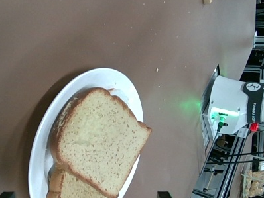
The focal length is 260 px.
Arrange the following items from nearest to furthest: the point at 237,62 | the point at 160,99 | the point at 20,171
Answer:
the point at 20,171 → the point at 160,99 → the point at 237,62

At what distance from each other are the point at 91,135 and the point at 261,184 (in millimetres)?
1805

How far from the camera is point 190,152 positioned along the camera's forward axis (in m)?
0.786

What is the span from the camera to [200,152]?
87.3cm

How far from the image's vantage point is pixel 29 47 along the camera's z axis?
272 mm

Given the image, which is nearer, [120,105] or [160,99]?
[120,105]

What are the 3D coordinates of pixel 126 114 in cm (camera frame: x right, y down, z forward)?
(-0.8, 2.0, 34.1)

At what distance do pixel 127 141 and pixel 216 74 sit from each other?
638 mm

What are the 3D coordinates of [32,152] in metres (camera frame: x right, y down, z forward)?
(-0.106, 0.056, 0.261)

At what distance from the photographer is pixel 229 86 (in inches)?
32.32

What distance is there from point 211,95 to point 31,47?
0.659 m

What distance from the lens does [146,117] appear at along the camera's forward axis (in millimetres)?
522

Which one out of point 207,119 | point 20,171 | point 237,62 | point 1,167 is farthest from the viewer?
point 237,62

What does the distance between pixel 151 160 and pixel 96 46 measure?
0.308m

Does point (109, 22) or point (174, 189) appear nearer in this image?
point (109, 22)

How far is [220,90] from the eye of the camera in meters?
0.823

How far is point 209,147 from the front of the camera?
955 millimetres

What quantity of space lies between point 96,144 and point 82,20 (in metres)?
0.162

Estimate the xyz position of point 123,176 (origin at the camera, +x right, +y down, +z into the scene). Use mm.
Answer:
(-12, 107, 355)

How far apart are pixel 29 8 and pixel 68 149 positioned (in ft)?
0.522

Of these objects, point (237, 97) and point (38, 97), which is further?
point (237, 97)

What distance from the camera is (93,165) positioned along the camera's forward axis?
1.020 feet

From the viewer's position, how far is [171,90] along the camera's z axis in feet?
1.985
